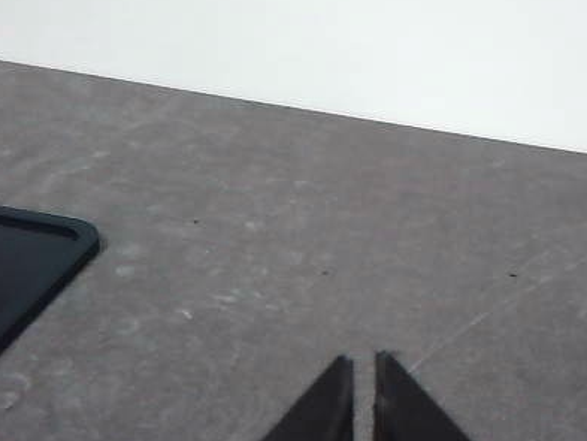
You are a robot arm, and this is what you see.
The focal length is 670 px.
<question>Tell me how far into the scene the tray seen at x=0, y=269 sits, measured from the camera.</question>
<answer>40.9 cm</answer>
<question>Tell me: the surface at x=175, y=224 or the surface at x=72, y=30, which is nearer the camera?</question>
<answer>The surface at x=175, y=224</answer>
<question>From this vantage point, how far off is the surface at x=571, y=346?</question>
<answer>38.5 cm</answer>
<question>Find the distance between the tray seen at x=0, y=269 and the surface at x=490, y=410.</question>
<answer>28.4 cm</answer>
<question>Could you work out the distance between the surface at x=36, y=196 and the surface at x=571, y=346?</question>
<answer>37.4 cm</answer>
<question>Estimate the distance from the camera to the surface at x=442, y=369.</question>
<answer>35.8 cm</answer>
